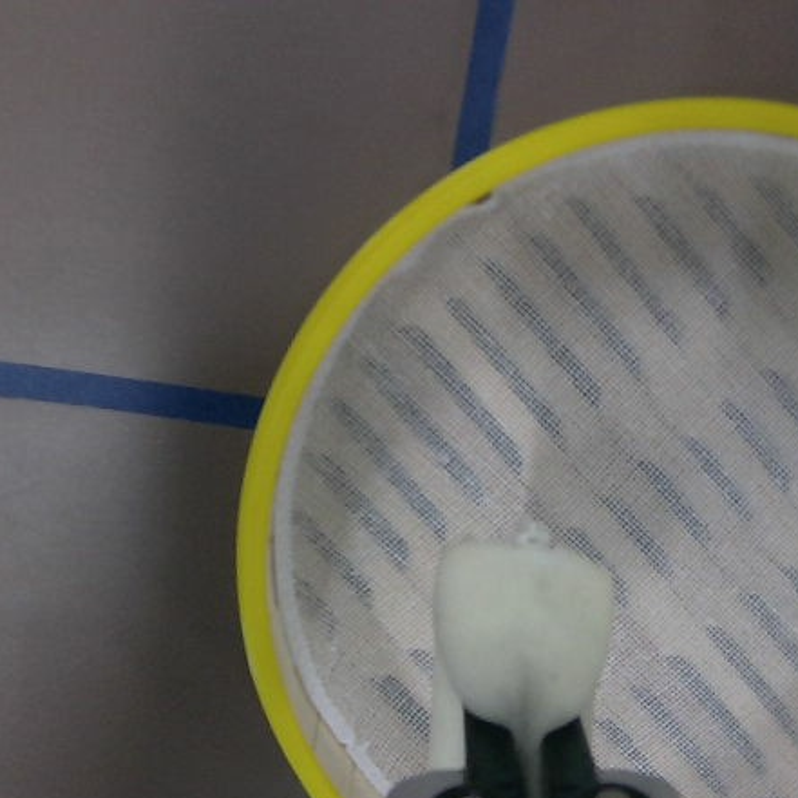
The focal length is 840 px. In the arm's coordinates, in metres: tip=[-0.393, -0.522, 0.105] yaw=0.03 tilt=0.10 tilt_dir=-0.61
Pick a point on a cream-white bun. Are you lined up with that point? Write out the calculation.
Cream-white bun: at (523, 614)
Going straight down, the gripper lands at: (466, 569)
Error right in the image ≈ 0.001 m
Error up in the image ≈ 0.028 m (measured parallel to the ground, though from here the point appears below the landing spot)
Image right, in the arm's axes = (cos(yaw), sin(yaw)) = (cos(0.03), sin(0.03)) = (1.000, 0.030)
Image up, in the arm's axes = (-sin(yaw), cos(yaw)) = (-0.030, 1.000)
Move = error right × image right + error up × image up = 0.001 × (1.000, 0.030) + 0.028 × (-0.030, 1.000) = (0.000, 0.028) m
New position = tip + move = (-0.393, -0.522) + (0.000, 0.028) = (-0.393, -0.494) m
Length of the move = √(0.000² + 0.028²) = 0.028 m
Lined up (within 0.02 m)? 0.028 ≥ 0.02, so no
